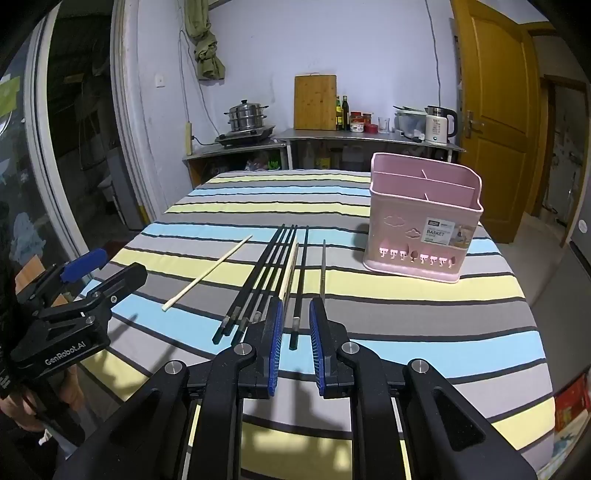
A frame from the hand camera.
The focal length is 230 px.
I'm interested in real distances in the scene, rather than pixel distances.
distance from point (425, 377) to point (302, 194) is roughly 50.7 cm
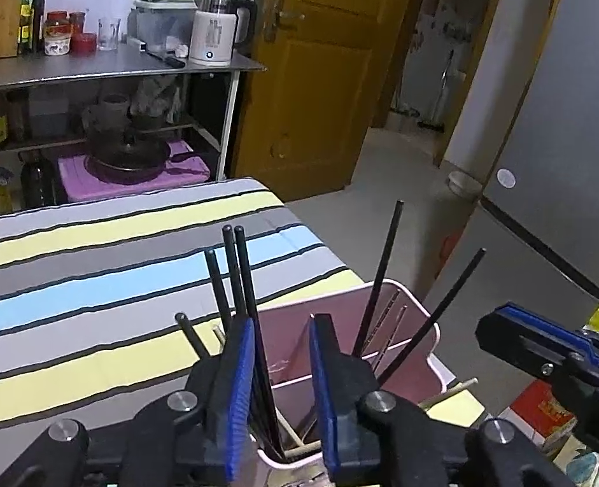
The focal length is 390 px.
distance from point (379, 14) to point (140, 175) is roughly 134.2 cm
